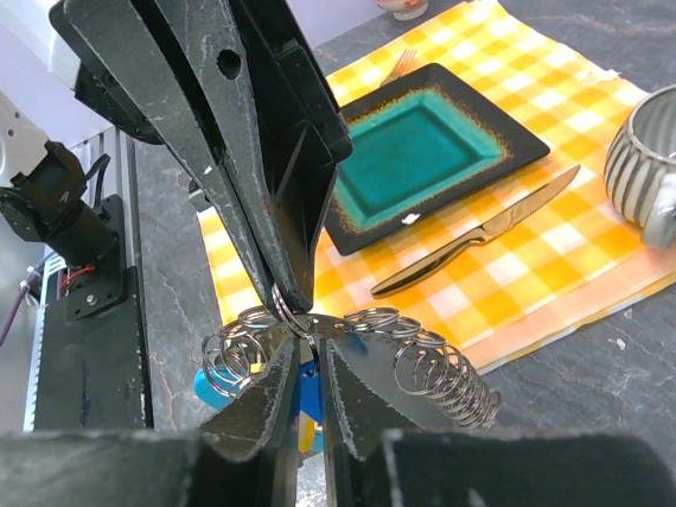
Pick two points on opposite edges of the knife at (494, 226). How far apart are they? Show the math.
Real size ≈ 19.9 cm
Opposite edges: (375, 298), (572, 180)
Size in pixels = √((572 - 375)² + (298 - 180)²) = 230 px
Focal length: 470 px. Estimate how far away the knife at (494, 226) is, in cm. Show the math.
Depth = focal length · real size / size in pixels = 470 · 19.9 / 230 = 40.7 cm
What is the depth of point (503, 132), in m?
0.434
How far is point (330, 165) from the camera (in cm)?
19.5
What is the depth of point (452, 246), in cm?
39.5
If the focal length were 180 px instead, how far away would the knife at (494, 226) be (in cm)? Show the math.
Depth = focal length · real size / size in pixels = 180 · 19.9 / 230 = 15.6 cm
